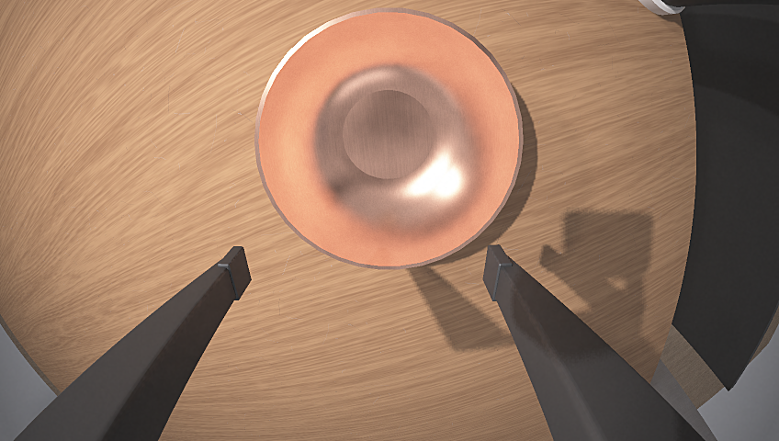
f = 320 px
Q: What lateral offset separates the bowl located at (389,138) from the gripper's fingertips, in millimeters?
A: 10 millimeters right
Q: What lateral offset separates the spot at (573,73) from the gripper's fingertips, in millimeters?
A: 166 millimeters right
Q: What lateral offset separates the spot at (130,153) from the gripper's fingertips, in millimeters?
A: 240 millimeters left
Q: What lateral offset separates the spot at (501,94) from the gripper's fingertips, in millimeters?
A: 81 millimeters right
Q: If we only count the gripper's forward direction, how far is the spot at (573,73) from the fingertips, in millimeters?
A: 145 millimeters
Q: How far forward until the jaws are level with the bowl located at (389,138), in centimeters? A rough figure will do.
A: 14 centimeters
